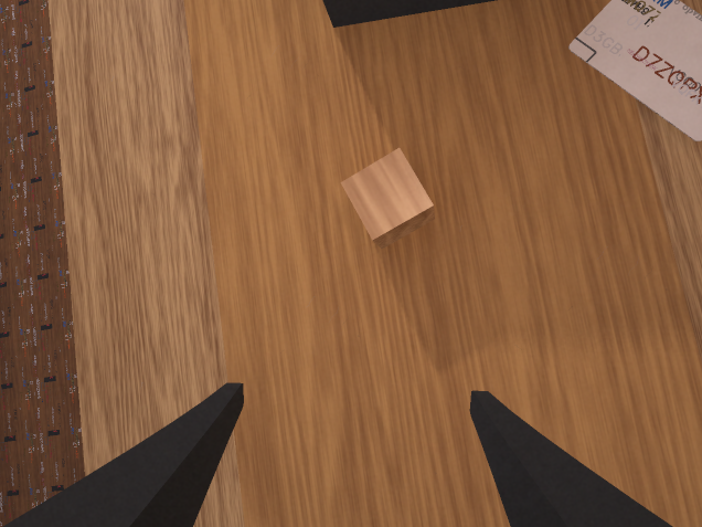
Q: Which one's further back, pixel (326, 344) or the block located at (390, 199)? Answer in a sentence.
A: Between the block located at (390, 199) and pixel (326, 344), the one that lies farther from the camera is pixel (326, 344).
Q: Please tell me the depth of the card located at (651, 56) as seen from the camera. Measure in cm. Round it. Answer in a sentence.
A: The card located at (651, 56) has a depth from the camera of 24 centimetres.
Q: So how far away from us is pixel (628, 130) in this picture? Measure in cm. Round it. Answer in a sentence.
A: The photo places pixel (628, 130) at a depth of 24 centimetres.
Q: between pixel (220, 225) and pixel (608, 207) which is further from camera
Answer in a sentence.
A: Between pixel (608, 207) and pixel (220, 225), the one that lies farther from the camera is pixel (220, 225).
